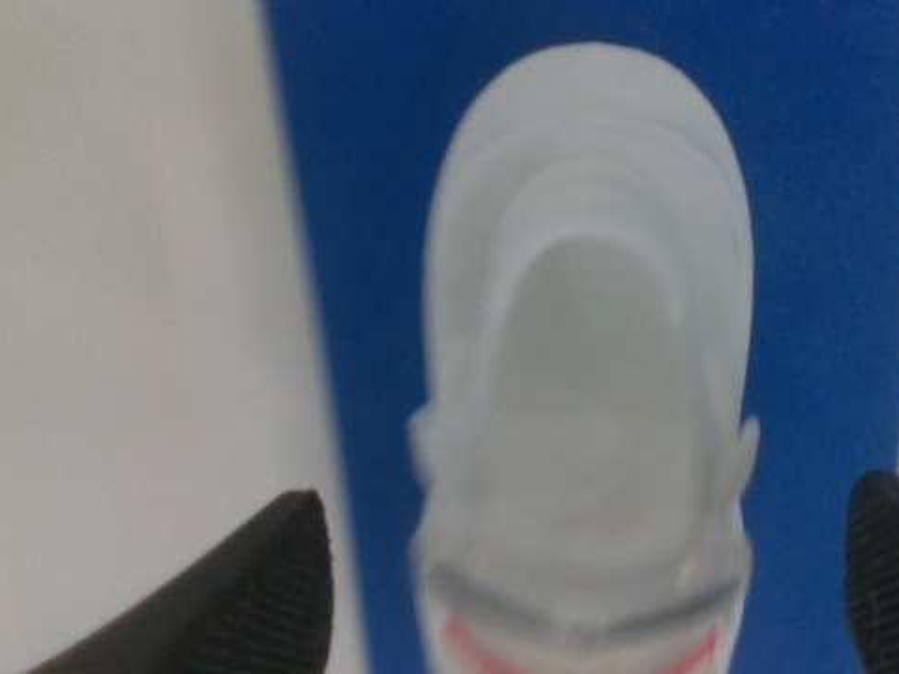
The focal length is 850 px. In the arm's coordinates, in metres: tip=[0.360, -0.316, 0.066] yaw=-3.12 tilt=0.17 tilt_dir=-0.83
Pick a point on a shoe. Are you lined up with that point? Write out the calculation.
Shoe: at (585, 337)
Spot straight below the gripper: (620, 417)
Offset right in the image ≈ -0.006 m
Offset up in the image ≈ 0.016 m
Image right, in the arm's axes = (cos(yaw), sin(yaw)) = (cos(-3.12), sin(-3.12)) = (-1.000, -0.022)
Image up, in the arm's axes = (-sin(yaw), cos(yaw)) = (0.022, -1.000)
Move = offset right · image right + offset up · image up = -0.006 · (-1.000, -0.022) + 0.016 · (0.022, -1.000) = (0.006, -0.016) m
Target = tip + move = (0.360, -0.316) + (0.006, -0.016) = (0.366, -0.332) m
Distance to move = √(0.006² + (-0.016)²) = 0.017 m
Lined up (within 0.02 m)? 0.017 < 0.02, so yes
